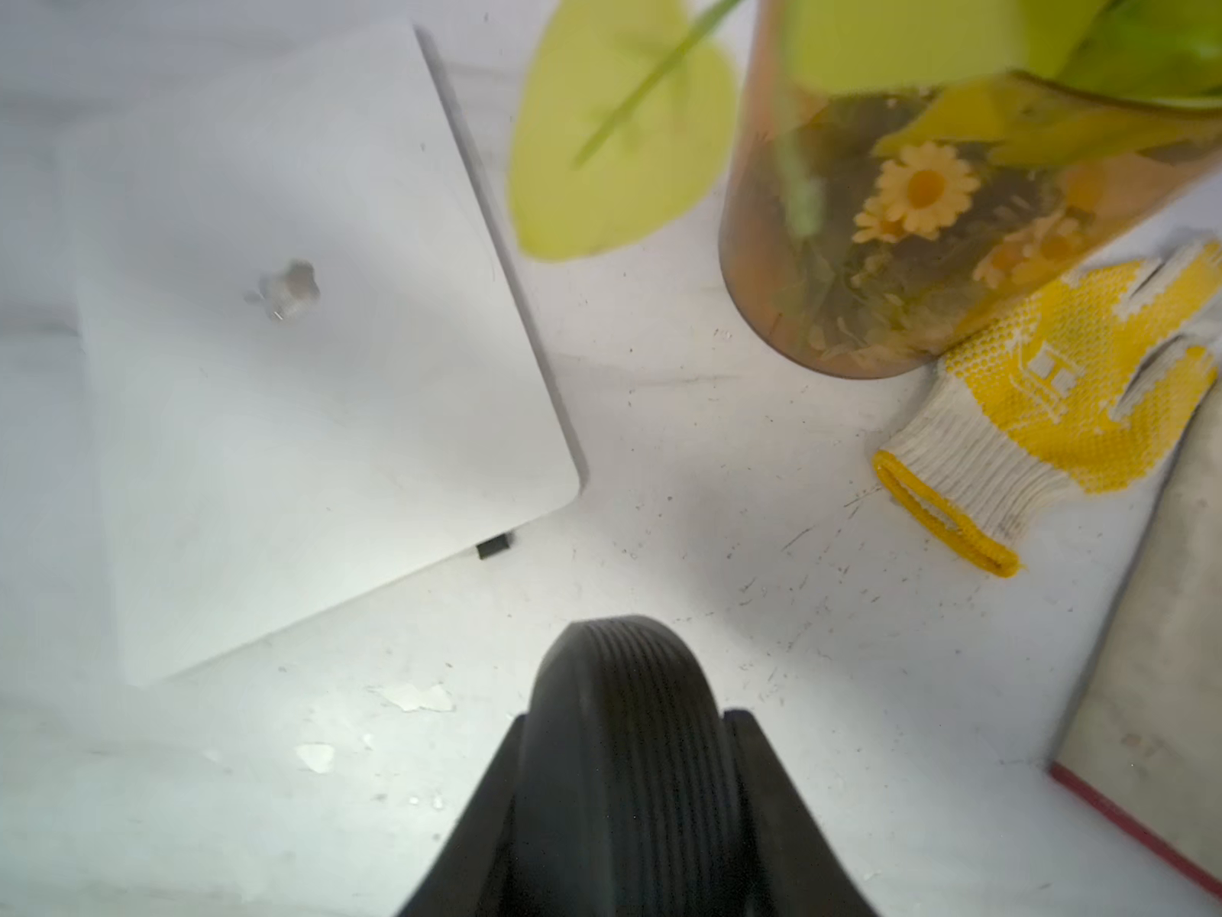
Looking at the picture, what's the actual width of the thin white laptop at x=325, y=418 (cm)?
The thin white laptop at x=325, y=418: about 21 cm.
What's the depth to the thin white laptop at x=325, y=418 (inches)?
Close to 10 in.
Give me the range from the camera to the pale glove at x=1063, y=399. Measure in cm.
26 cm.
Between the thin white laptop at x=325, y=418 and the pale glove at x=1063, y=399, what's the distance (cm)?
Roughly 37 cm.
